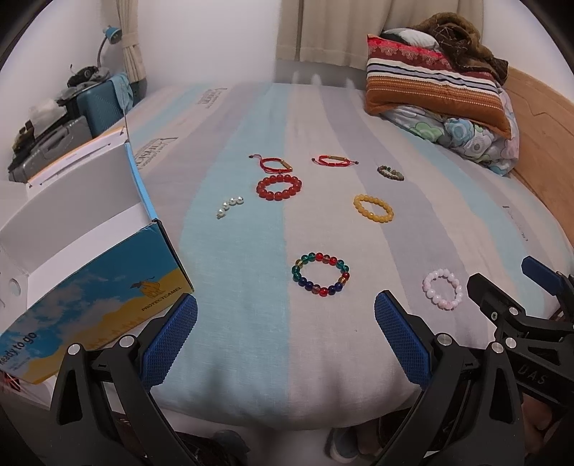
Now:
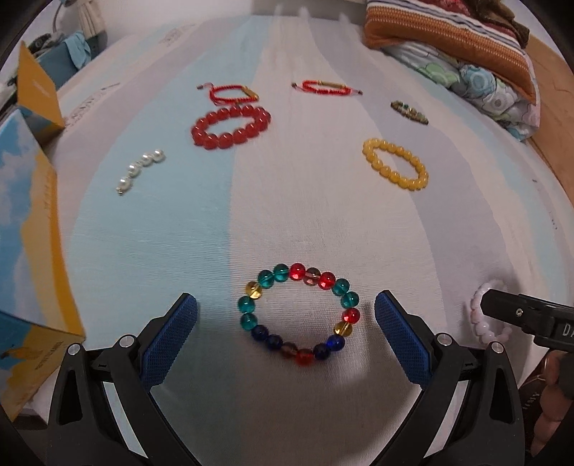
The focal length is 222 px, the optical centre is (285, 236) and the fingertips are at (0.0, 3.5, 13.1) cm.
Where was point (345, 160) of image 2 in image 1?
[343, 208]
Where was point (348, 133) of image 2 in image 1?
[346, 192]
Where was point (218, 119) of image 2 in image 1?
[270, 182]
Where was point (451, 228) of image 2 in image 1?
[406, 241]
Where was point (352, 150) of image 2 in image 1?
[347, 202]
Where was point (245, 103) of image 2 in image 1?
[285, 173]
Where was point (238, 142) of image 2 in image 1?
[285, 197]
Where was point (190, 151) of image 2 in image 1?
[258, 200]
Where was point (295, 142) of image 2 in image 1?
[316, 198]
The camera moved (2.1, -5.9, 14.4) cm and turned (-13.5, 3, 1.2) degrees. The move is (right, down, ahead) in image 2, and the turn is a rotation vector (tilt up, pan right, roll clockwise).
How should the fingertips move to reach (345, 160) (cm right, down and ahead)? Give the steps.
In image 1: (343, 208)
Lens distortion: too large to triangulate
Depth by eye ≈ 17.4 cm
Right of the camera ≈ 5.1 cm
Down from the camera ≈ -6.4 cm
Offset = (right, down, depth) - fingertips = (5.1, -6.4, 17.4) - (0.0, 3.5, 13.1) = (5.1, -9.9, 4.3) cm
If I closed now, would that point be between the fingertips? no
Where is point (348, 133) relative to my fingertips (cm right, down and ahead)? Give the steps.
In image 1: (346, 192)
Lens distortion: too large to triangulate
Depth by eye ≈ 19.5 cm
Right of the camera ≈ 6.2 cm
Down from the camera ≈ -10.2 cm
Offset = (right, down, depth) - fingertips = (6.2, -10.2, 19.5) - (0.0, 3.5, 13.1) = (6.2, -13.7, 6.4) cm
If I closed now, would that point be between the fingertips? no
